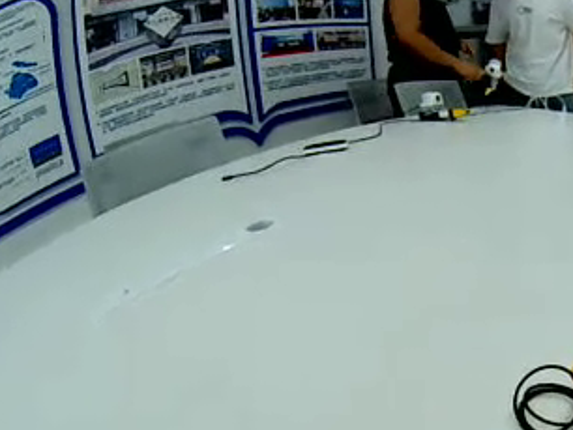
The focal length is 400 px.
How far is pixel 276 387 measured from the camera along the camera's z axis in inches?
10.47

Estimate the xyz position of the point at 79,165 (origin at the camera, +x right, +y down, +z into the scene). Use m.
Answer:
(-1.120, -0.312, 1.909)

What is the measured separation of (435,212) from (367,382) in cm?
32.4

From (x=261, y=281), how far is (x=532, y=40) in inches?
73.33

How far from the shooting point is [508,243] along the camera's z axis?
388 mm

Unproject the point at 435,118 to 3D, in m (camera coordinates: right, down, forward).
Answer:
(0.510, -0.364, 1.333)

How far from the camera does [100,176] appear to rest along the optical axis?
1.003m

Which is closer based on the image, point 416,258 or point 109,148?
point 416,258

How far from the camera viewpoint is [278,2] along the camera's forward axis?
7.444ft

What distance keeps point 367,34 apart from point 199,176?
2146 mm

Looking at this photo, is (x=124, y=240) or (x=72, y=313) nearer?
(x=72, y=313)

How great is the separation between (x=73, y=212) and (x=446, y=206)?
198.2cm

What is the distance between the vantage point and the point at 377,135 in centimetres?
114.8

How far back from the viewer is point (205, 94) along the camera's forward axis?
2211mm

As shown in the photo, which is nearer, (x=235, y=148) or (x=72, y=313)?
(x=72, y=313)

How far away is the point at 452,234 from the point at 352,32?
2558mm

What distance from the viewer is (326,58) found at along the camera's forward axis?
256.8cm

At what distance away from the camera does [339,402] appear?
0.778ft

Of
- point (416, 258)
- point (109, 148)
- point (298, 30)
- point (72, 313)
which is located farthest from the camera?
point (298, 30)

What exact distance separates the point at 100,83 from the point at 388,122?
1.499m

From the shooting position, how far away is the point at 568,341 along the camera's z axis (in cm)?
22.7

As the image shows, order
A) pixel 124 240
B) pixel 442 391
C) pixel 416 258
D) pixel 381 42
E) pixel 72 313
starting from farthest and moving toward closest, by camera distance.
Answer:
pixel 381 42 → pixel 124 240 → pixel 72 313 → pixel 416 258 → pixel 442 391

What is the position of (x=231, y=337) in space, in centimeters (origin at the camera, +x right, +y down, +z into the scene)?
(-5.2, 10.5, 34.1)
